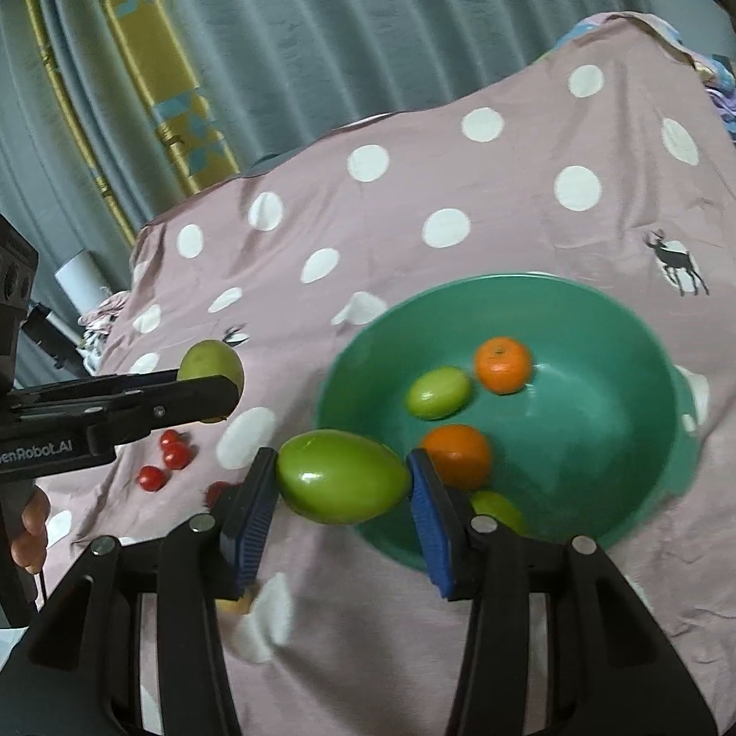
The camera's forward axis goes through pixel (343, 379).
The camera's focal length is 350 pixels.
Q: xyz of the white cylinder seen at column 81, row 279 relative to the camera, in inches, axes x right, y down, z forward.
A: -38.2, -13.0, 38.3
